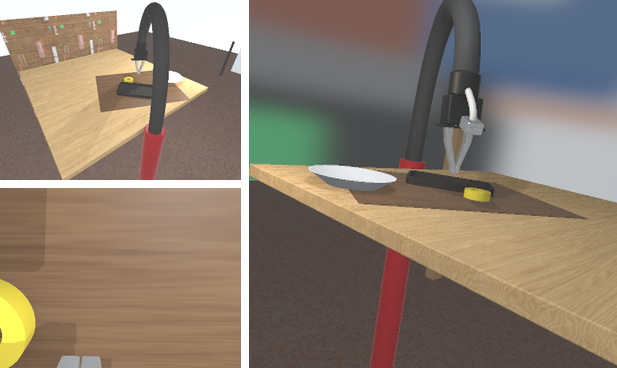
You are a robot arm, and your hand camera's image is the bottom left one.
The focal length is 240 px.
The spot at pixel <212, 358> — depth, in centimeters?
It's about 17.4 cm away.
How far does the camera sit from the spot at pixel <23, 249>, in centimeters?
The spot at pixel <23, 249> sits about 14.9 cm away.
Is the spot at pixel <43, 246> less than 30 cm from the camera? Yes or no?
yes
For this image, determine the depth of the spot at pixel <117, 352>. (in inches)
It's roughly 6.8 in from the lens.
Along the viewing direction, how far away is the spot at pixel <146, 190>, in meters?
The depth is 0.139 m.
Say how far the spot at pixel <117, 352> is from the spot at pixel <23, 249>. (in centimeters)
Roughly 9.4 cm.
